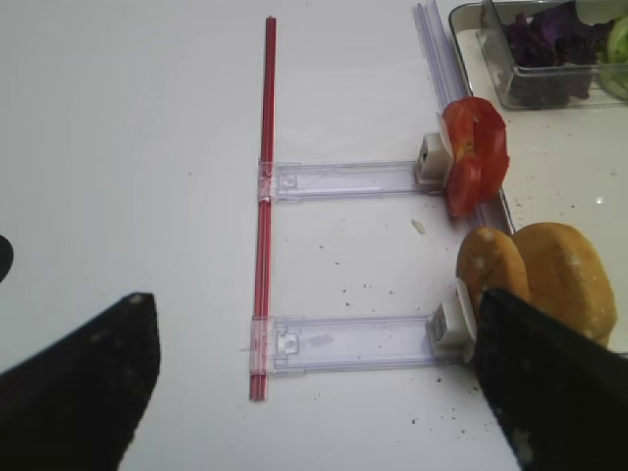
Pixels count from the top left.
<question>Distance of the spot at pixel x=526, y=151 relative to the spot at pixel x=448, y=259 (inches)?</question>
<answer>Roughly 5.1 in</answer>
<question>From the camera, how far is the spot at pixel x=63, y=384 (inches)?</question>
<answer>Roughly 3.0 in</answer>
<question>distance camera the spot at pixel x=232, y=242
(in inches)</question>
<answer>Roughly 14.8 in</answer>
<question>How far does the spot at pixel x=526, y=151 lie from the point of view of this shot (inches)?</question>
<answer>Roughly 16.4 in</answer>
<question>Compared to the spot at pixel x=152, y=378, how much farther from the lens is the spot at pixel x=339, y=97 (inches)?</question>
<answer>Roughly 13.6 in</answer>
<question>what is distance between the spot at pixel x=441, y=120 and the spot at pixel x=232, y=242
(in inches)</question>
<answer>Roughly 7.5 in</answer>
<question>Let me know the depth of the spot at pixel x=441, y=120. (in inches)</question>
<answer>Roughly 15.0 in</answer>
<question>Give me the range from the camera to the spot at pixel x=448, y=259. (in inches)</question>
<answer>Roughly 14.3 in</answer>
